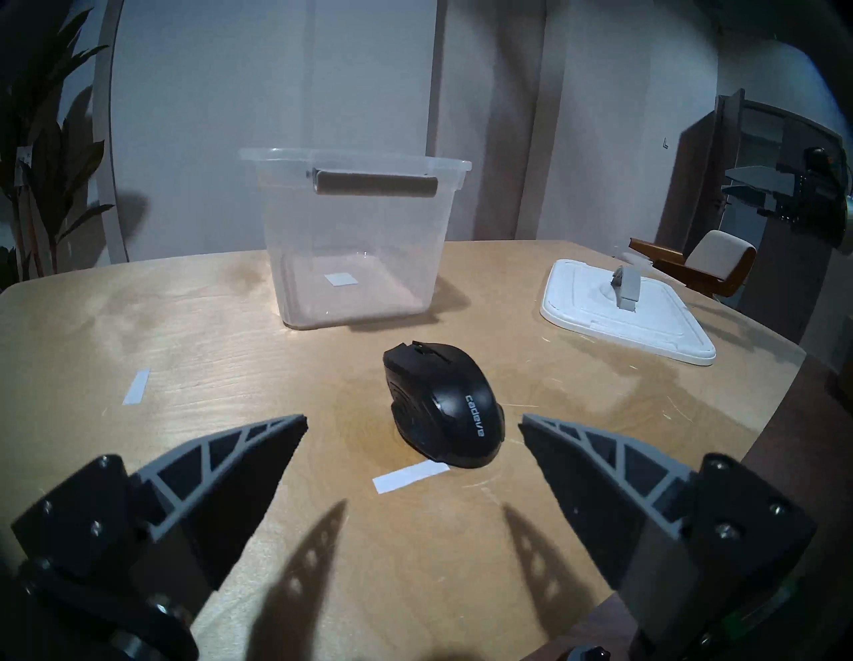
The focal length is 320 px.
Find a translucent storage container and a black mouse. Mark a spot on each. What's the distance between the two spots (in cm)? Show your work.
Translucent storage container: at (354, 223), depth ≈ 27.8 cm
Black mouse: at (445, 409), depth ≈ 18.9 cm
Difference in the image plane ≈ 15.7 cm
Depth difference = 27.8 − 18.9 = 8.9 cm
Straight-line distance = √(difference in the image plane² + depth difference²) = √(15.7² + 8.9²) = 18.0 cm
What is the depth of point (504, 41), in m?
1.48
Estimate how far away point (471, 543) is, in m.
0.15
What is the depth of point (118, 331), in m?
0.28
